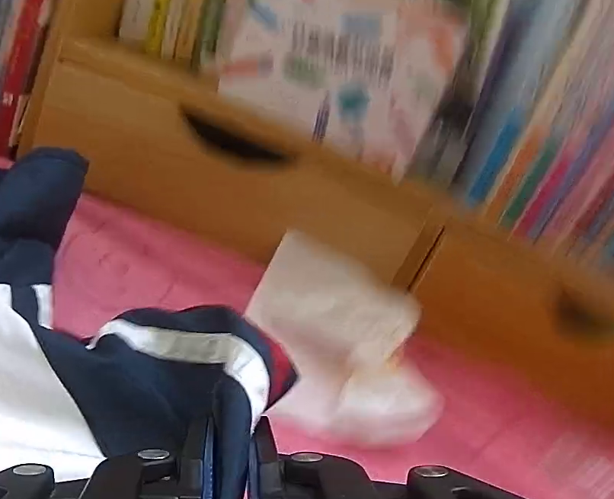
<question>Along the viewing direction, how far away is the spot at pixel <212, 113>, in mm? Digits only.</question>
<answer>305</answer>
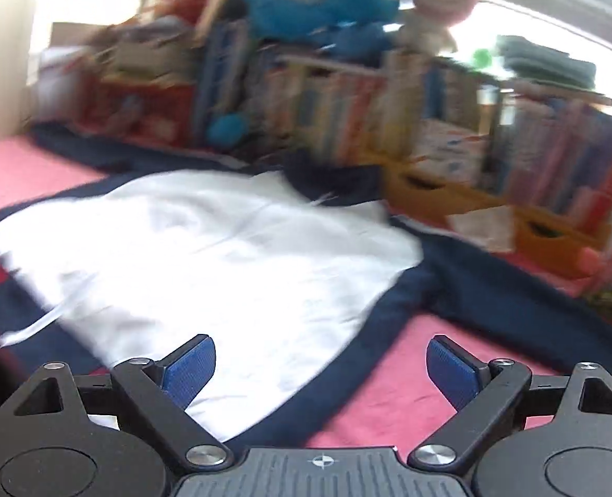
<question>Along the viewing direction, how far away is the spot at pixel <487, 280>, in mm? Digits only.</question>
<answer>430</answer>
